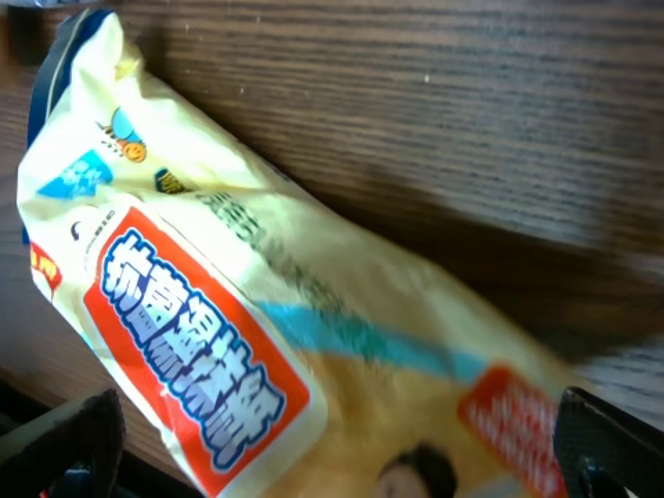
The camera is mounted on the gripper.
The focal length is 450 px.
Between pixel <172, 266> and pixel <60, 20>, the lens is nearest to pixel <172, 266>.
Pixel <188, 400> lies at roughly 4.7 inches from the camera.
From the look of it, pixel <342, 136> is 5.2 inches from the camera.
Seen from the camera, of pixel <220, 367> and pixel <53, 300> the further one is pixel <53, 300>.
The distance from the camera to pixel <462, 176> comes out to 4.7 inches.
A string stretched from pixel <53, 300> to pixel <342, 136> would measure 4.5 inches.
Measured point to point, pixel <220, 367> and pixel <188, 400> are 0.5 inches apart.
